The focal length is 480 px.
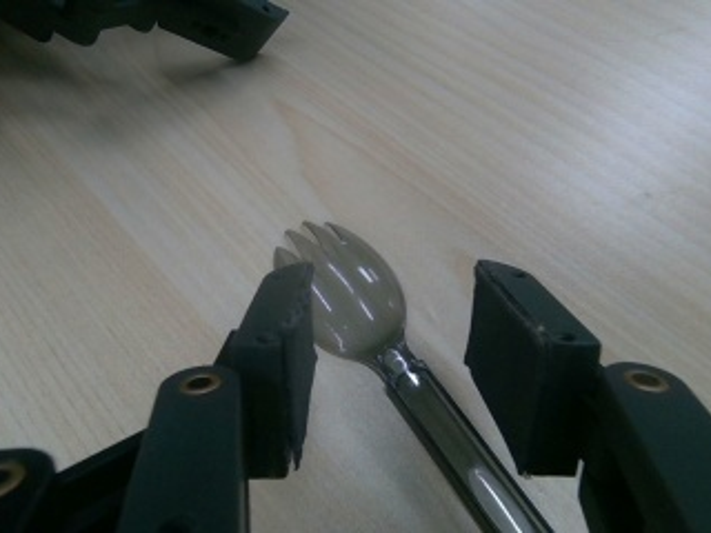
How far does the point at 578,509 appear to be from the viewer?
115 millimetres

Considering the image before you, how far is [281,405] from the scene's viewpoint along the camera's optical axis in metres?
0.072

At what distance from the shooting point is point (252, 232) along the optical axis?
0.488 feet

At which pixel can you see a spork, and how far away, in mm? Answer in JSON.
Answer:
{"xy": [354, 300], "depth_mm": 137}

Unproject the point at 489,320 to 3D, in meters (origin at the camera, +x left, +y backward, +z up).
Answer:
(-0.025, -0.090, -0.010)

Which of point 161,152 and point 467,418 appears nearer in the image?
point 467,418

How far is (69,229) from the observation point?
0.478 ft

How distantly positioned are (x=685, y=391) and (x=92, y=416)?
4.90 inches

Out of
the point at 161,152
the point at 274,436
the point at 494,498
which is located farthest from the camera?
the point at 161,152

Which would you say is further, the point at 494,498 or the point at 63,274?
the point at 63,274

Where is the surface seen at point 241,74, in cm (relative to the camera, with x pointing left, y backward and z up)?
(4.4, -18.3, 7.3)

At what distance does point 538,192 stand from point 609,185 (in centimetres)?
2.6

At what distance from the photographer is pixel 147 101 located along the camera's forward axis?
17.4cm

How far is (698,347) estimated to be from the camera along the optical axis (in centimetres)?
13.8

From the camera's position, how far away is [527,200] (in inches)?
6.31

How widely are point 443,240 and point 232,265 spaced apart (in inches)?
2.55

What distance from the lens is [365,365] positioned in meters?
0.130

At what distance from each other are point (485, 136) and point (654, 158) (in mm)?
60
